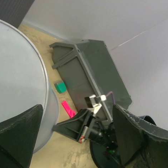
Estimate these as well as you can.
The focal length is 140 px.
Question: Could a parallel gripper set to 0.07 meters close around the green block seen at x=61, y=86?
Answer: yes

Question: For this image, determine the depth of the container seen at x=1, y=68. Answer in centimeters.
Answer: approximately 20.6 centimeters

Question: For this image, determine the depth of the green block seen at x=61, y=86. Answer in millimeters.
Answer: approximately 619 millimeters

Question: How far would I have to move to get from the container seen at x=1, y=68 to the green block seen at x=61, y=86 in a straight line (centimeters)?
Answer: approximately 41.5 centimeters

